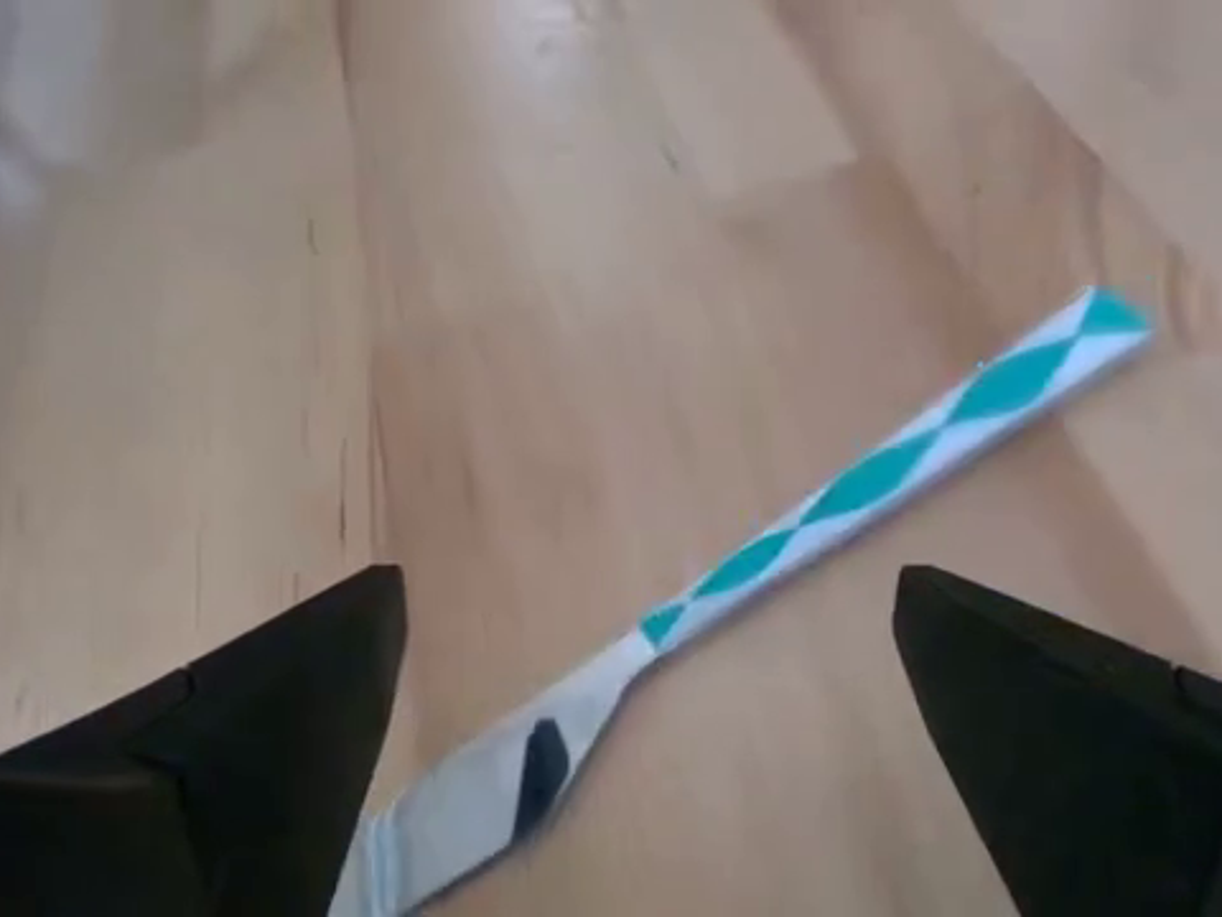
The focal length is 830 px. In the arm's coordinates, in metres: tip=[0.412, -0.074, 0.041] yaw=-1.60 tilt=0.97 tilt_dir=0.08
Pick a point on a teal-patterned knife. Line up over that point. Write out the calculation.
Teal-patterned knife: pixel (482, 801)
Spot straight below the gripper: (681, 721)
Gap right in the image ≈ -0.035 m
Gap up in the image ≈ -0.012 m
Image right, in the arm's axes = (cos(yaw), sin(yaw)) = (cos(-1.60), sin(-1.60)) = (-0.029, -1.000)
Image up, in the arm's axes = (-sin(yaw), cos(yaw)) = (1.000, -0.029)
Move = gap right × image right + gap up × image up = -0.035 × (-0.029, -1.000) + (-0.012) × (1.000, -0.029) = (-0.011, 0.035) m
New position = tip + move = (0.412, -0.074) + (-0.011, 0.035) = (0.401, -0.039) m
Distance to move = √((-0.011)² + 0.035²) = 0.037 m
Lined up already (within 0.02 m)? 0.037 ≥ 0.02, so no
